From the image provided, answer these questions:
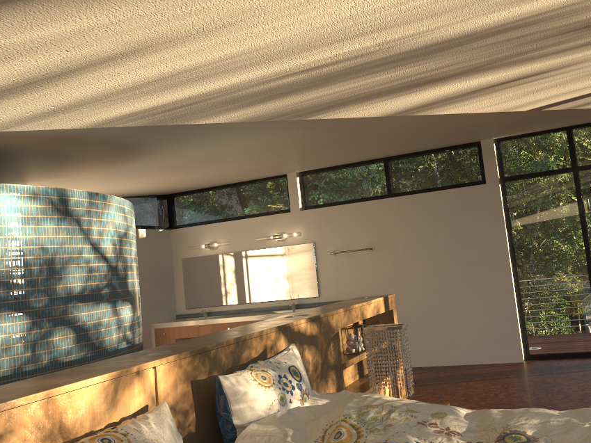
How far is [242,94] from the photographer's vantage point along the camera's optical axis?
2825mm

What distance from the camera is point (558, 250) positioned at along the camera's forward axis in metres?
6.49

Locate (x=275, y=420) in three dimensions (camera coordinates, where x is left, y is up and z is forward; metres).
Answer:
(0.07, -0.74, 2.33)

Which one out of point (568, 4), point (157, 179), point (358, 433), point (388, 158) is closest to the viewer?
point (358, 433)

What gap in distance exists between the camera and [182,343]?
2.71 metres

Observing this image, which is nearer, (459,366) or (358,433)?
(358,433)

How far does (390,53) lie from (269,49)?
2.03 ft

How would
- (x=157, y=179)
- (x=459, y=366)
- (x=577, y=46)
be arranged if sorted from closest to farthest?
(x=577, y=46)
(x=157, y=179)
(x=459, y=366)

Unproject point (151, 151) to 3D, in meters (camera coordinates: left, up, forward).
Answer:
(0.89, 0.44, 3.89)

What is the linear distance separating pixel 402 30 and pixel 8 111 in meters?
1.59

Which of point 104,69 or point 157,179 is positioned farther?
point 157,179

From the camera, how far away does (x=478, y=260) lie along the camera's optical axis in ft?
22.2

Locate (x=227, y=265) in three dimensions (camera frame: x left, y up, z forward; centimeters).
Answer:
(88, -57, 814)

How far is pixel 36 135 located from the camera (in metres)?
2.84

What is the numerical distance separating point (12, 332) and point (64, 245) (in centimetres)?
44

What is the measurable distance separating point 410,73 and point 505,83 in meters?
0.91

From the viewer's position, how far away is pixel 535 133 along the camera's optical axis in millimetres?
6619

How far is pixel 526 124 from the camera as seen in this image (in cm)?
553

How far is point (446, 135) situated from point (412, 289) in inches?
87.0

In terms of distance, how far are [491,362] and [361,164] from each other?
274 centimetres

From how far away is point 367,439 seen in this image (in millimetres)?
2065

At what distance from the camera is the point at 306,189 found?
7800 millimetres

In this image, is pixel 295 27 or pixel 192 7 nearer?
pixel 192 7
